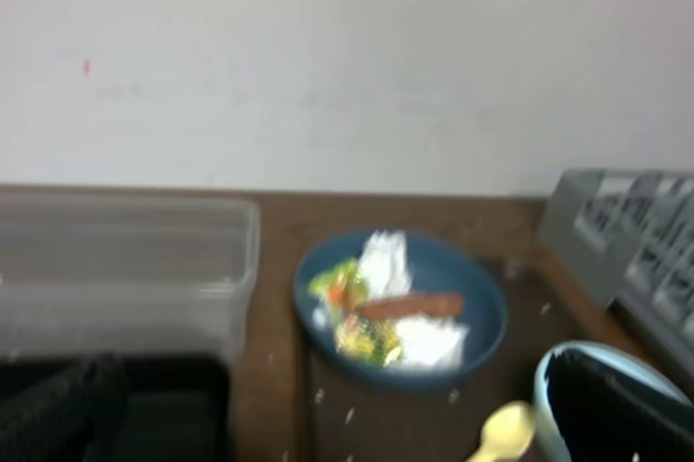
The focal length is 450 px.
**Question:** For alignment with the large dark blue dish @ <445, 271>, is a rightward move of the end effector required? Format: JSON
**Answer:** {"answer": true}

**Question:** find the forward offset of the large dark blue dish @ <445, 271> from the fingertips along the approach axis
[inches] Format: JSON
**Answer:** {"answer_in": 13.3}

